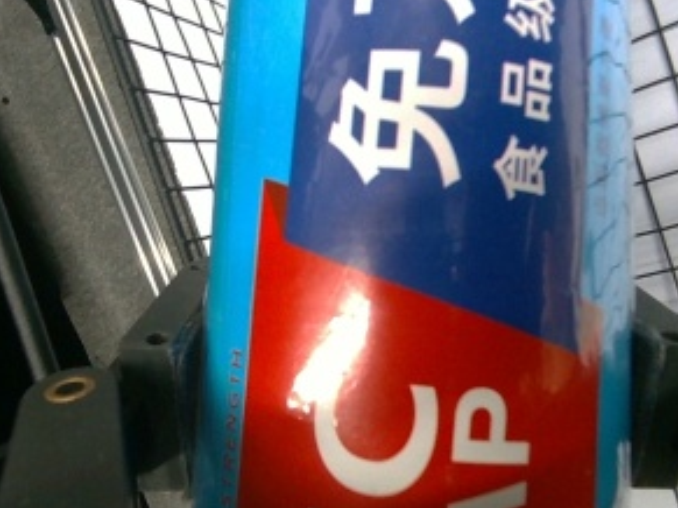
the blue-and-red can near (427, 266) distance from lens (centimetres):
5.8
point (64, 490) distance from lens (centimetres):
5.3
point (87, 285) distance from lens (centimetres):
121.5
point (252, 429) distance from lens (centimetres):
6.2
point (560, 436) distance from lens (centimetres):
6.0
